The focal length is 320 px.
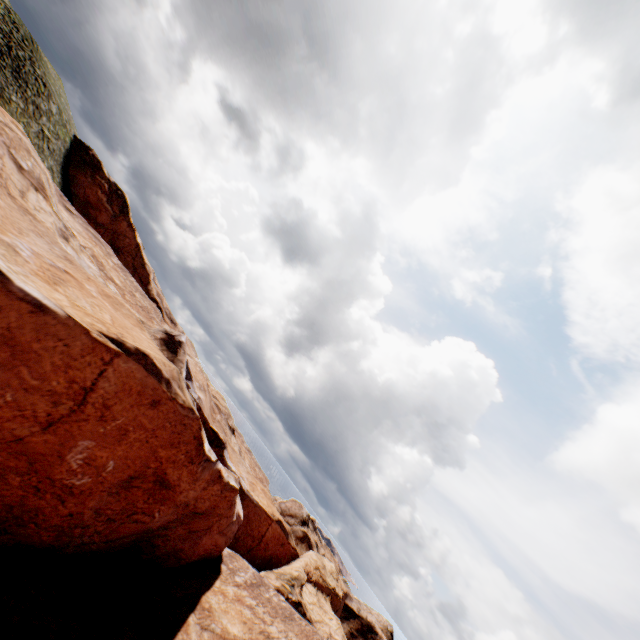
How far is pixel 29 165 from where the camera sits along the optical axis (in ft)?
54.8

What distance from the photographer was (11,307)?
25.5 ft

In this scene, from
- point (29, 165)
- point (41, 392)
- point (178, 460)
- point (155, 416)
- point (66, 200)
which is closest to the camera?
point (41, 392)

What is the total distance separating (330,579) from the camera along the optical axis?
37.0m

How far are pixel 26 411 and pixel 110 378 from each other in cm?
217

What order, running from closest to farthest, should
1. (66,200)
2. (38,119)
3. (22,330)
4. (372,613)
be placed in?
1. (22,330)
2. (66,200)
3. (38,119)
4. (372,613)

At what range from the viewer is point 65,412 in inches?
386

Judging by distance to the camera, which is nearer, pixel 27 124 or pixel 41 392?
pixel 41 392

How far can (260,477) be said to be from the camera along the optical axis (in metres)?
65.8

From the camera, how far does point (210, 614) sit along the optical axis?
715 inches

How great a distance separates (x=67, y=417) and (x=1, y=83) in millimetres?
44294

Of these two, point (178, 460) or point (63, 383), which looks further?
point (178, 460)

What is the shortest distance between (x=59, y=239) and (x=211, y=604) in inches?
865

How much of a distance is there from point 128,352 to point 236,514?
1793cm

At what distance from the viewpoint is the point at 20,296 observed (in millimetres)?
7879

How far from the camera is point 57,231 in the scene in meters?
16.8

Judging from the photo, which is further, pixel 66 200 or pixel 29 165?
pixel 66 200

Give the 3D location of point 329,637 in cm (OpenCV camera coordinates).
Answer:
(87, 2893, 2916)

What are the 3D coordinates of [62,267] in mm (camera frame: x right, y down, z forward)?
(-9468, -1930, 11766)

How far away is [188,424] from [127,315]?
5.86m

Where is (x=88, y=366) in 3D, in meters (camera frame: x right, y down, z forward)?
(-6.96, 1.40, 9.62)

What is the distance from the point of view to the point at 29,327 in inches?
322

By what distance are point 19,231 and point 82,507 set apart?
422 inches
